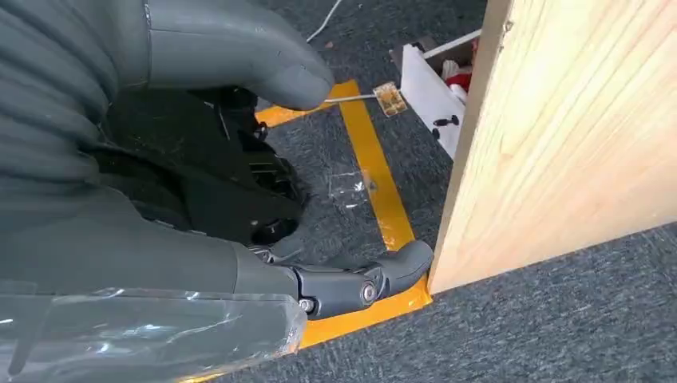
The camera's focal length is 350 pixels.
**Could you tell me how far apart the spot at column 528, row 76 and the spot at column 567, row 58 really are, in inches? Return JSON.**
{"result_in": 0.7}

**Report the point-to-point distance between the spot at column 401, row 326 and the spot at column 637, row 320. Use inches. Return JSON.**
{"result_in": 15.5}

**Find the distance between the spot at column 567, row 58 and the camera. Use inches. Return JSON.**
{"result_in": 6.0}

